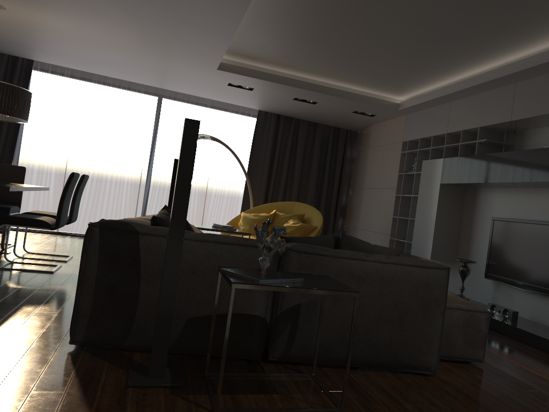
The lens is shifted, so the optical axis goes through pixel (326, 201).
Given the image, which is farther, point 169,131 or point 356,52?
point 169,131

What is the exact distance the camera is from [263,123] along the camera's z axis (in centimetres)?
834

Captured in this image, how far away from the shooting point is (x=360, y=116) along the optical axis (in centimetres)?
752

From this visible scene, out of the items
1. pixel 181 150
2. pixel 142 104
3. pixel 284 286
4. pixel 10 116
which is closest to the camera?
pixel 284 286

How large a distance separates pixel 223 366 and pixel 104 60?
219 inches

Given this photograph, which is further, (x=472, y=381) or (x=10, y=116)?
(x=10, y=116)

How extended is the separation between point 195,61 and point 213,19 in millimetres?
1546

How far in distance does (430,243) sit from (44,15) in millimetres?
4945

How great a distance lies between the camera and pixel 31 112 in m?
7.13

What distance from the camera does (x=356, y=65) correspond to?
5605 millimetres

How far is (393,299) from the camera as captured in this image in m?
2.80

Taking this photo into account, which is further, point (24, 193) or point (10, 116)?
point (24, 193)

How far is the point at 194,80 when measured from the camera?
6.64 m

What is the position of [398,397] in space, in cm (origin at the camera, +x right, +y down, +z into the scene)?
(37, 103, 247)

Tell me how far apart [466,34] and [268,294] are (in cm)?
306

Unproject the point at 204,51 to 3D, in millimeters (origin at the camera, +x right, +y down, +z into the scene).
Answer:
(-1357, -1667, 5262)

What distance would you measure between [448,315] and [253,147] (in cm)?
574

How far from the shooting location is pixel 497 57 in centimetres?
476

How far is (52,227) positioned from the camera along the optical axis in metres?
4.45

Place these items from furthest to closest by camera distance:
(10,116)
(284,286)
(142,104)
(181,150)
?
1. (142,104)
2. (10,116)
3. (181,150)
4. (284,286)

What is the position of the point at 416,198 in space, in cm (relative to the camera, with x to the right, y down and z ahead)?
(125, -4, 654)

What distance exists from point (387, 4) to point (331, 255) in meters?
2.31

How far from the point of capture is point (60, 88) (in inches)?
285
